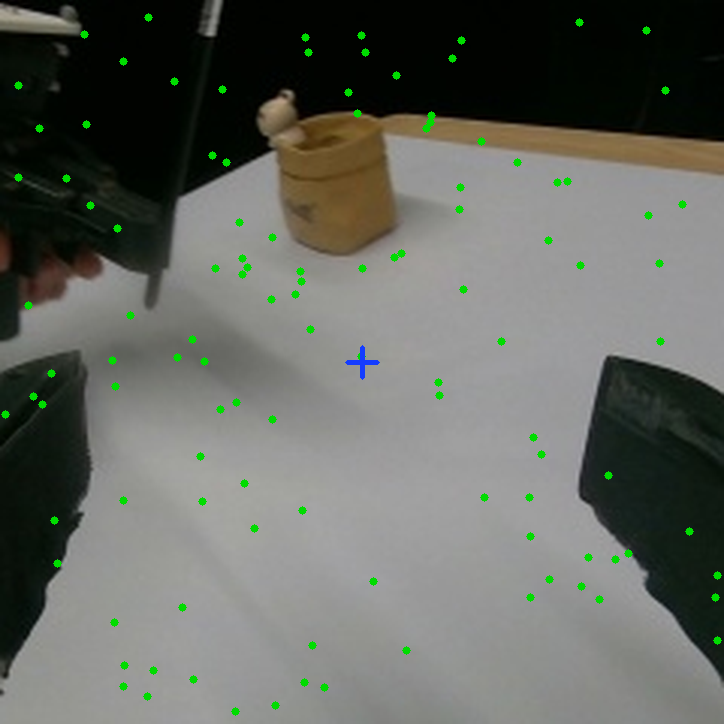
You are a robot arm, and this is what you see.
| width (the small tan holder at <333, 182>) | 7.1 cm |
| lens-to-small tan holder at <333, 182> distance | 42.5 cm |
